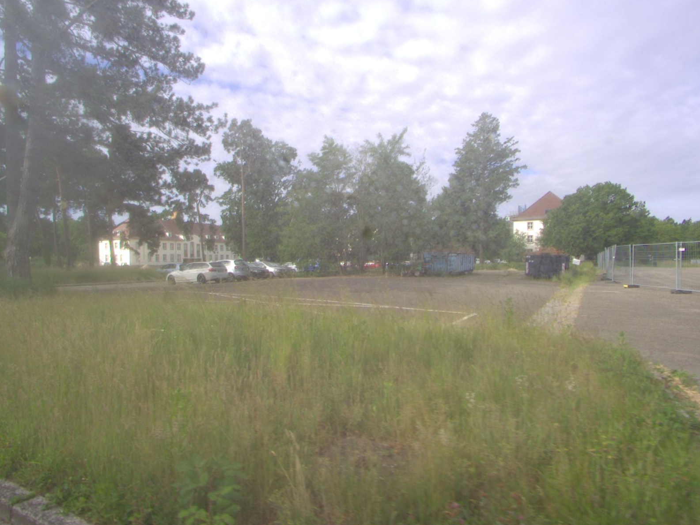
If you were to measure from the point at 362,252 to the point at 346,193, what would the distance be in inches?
236

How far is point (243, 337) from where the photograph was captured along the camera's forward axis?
571 centimetres

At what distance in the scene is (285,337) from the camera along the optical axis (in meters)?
4.89

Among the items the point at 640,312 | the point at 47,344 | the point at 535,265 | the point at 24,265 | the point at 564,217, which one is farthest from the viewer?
the point at 564,217

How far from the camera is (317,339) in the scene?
213 inches

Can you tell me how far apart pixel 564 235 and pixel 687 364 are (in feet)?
227

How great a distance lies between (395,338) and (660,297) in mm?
16010

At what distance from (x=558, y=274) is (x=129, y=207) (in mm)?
38352

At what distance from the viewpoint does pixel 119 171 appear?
61.5 feet

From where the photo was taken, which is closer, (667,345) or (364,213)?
(667,345)

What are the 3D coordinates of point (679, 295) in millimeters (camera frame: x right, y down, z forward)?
(12939, 1239, 17614)

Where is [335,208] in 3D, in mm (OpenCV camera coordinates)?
(-1136, -4013, 33667)

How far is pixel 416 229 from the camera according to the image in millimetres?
34487

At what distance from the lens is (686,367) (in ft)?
20.4

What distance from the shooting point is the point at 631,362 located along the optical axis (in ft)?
18.4

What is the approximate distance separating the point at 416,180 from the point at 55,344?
29340mm

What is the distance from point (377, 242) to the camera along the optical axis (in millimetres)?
32299

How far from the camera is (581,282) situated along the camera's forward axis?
84.0 ft

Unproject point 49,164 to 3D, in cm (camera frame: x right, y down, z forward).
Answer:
(-1454, -457, 2051)

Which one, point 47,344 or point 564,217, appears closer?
point 47,344

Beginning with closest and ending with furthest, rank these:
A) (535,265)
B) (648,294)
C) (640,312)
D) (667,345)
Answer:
(667,345) → (640,312) → (648,294) → (535,265)

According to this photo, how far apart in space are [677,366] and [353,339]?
4752mm
